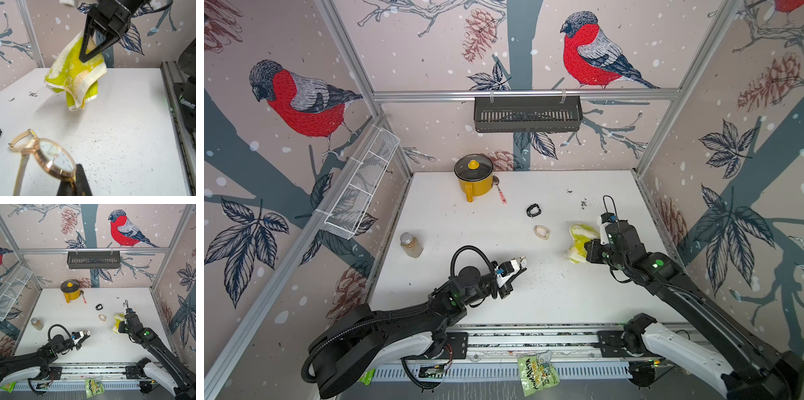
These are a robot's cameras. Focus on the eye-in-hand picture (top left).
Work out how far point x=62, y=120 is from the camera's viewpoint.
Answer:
Depth: 36.1 centimetres.
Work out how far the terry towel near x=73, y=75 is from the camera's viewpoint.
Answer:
Depth: 25.5 centimetres.
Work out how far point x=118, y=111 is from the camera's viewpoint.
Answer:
Depth: 38.2 centimetres.
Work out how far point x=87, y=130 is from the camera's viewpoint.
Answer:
Depth: 32.8 centimetres.
